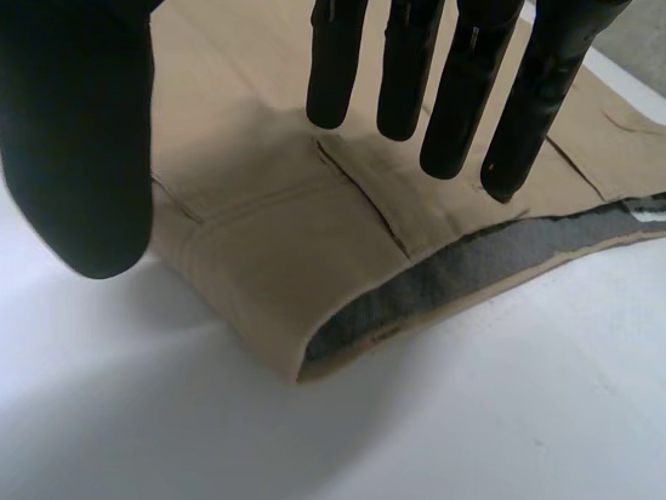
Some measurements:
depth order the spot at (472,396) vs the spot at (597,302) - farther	The spot at (597,302).
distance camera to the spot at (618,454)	16 cm.
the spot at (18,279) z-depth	13 cm.
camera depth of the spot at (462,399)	15 cm.
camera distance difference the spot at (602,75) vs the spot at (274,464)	44 cm.
